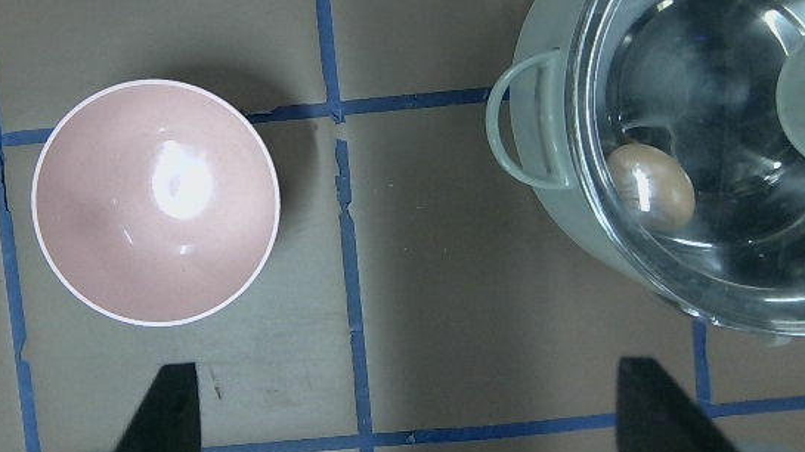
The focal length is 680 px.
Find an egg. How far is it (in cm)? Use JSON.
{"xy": [652, 182], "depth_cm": 38.9}
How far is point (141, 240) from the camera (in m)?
0.47
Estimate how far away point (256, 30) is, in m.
0.47
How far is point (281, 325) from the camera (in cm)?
48.1
